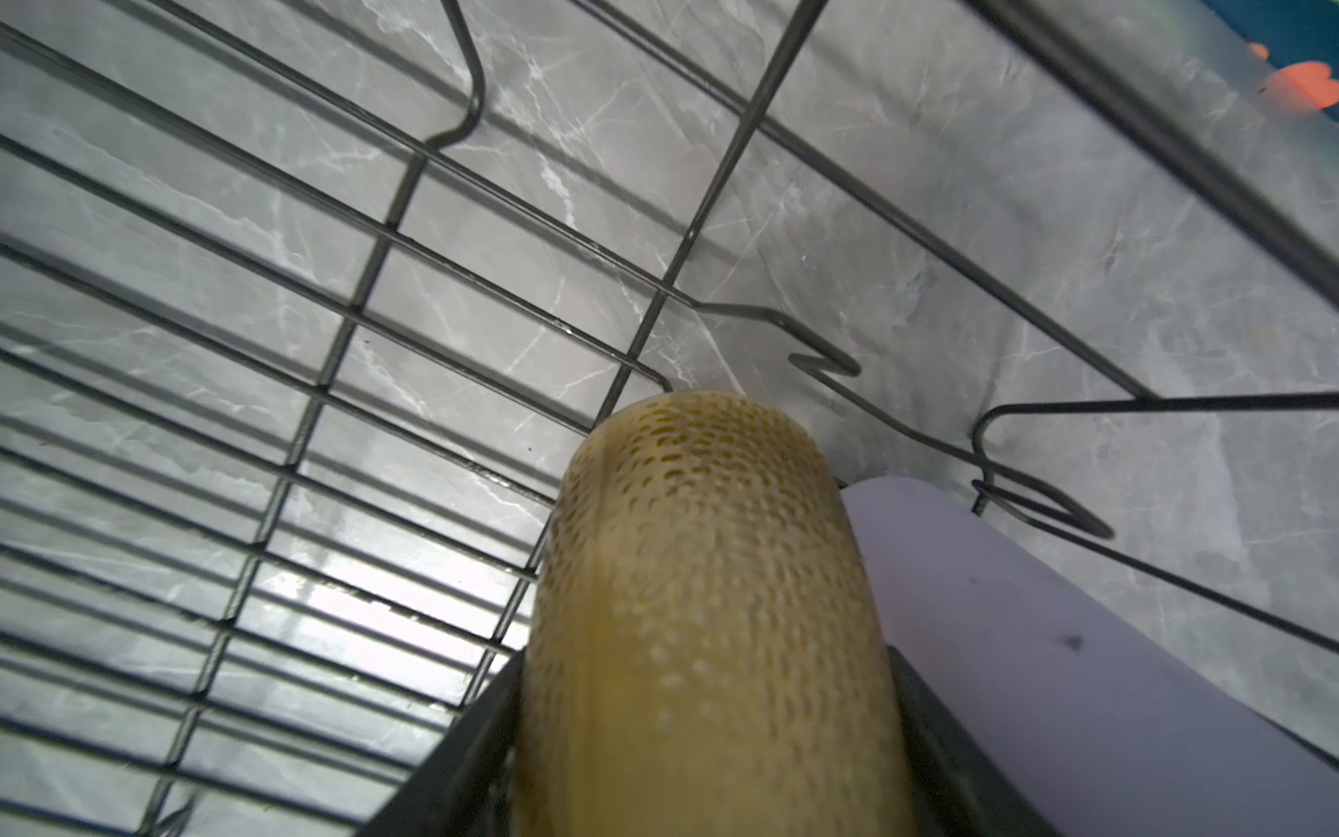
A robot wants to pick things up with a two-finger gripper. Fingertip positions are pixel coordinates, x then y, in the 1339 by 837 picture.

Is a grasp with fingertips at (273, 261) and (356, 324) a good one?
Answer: No

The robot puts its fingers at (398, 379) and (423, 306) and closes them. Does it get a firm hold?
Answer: No

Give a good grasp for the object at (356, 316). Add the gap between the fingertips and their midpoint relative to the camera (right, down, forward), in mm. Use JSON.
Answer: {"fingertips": [[281, 322], [315, 247]], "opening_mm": 26, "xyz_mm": [-132, -36, 153]}

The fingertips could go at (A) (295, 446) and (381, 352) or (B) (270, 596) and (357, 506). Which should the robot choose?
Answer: B

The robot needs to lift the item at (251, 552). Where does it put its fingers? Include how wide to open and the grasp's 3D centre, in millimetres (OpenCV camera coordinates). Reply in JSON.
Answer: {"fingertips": [[290, 587], [335, 513]], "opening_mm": 29, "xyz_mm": [-134, 47, 161]}

